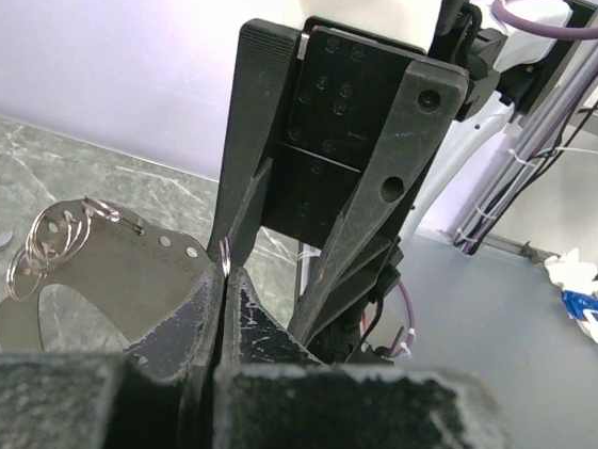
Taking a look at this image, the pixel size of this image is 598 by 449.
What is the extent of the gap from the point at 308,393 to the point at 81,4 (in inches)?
30.88

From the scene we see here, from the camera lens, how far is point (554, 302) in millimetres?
815

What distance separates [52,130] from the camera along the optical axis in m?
0.778

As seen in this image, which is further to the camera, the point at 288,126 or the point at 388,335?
the point at 388,335

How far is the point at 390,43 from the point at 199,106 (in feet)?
2.044

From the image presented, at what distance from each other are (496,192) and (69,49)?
2.405ft

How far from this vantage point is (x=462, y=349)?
64.6 cm

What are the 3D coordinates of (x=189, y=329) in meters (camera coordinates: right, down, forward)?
(-0.022, 0.021, 0.090)

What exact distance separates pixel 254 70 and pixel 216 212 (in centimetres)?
5.5

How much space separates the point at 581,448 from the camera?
58.3cm

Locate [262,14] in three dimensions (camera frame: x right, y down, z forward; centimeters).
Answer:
(-5.4, -30.6, 66.3)

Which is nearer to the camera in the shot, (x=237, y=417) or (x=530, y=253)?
(x=237, y=417)

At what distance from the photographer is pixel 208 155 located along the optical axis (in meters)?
0.800

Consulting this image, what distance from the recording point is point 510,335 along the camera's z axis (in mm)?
705

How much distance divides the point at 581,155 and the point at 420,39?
94.9 centimetres

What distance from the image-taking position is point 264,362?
0.074m

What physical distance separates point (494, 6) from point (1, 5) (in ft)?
2.282

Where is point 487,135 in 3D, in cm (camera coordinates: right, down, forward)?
(20.1, -9.6, 51.8)

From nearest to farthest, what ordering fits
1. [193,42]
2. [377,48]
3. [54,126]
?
[377,48]
[193,42]
[54,126]

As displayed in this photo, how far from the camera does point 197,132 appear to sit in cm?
77.6

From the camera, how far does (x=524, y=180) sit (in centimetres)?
77.0

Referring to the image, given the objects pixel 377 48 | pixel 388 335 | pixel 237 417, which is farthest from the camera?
pixel 388 335

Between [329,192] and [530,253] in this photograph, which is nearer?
[329,192]
